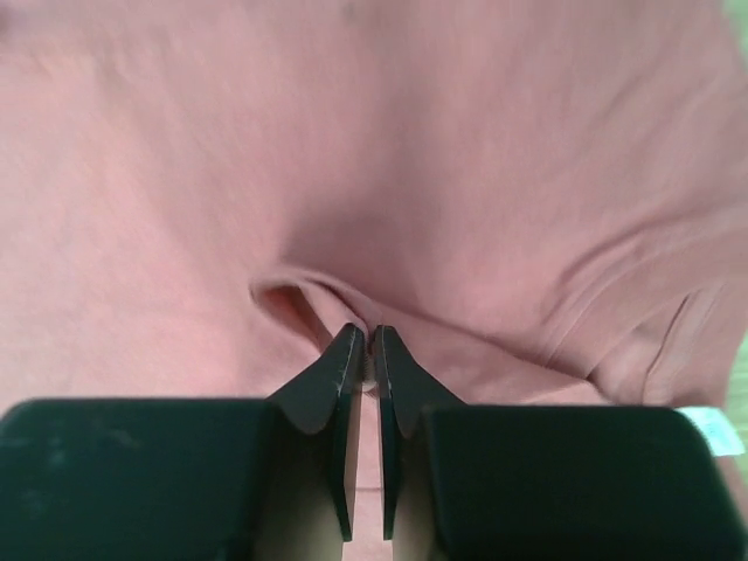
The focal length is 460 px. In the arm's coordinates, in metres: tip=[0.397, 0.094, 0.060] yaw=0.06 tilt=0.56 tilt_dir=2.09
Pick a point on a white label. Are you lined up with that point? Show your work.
White label: at (715, 427)
Spot straight below the gripper: (399, 284)
Gap right in the picture ≈ 0.127 m
Gap up in the picture ≈ -0.045 m
Picture right, in the arm's axes = (cos(yaw), sin(yaw)) = (cos(0.06), sin(0.06)) = (0.998, 0.060)
Picture up, in the arm's axes = (-sin(yaw), cos(yaw)) = (-0.060, 0.998)
Move = gap right * picture right + gap up * picture up = 0.127 * (0.998, 0.060) + (-0.045) * (-0.060, 0.998) = (0.129, -0.037) m
New position = tip + move = (0.397, 0.094) + (0.129, -0.037) = (0.526, 0.057) m
Length of the move = sqrt(0.129^2 + (-0.037)^2) = 0.134 m
Lined up (within 0.02 m)? 0.134 >= 0.02, so no
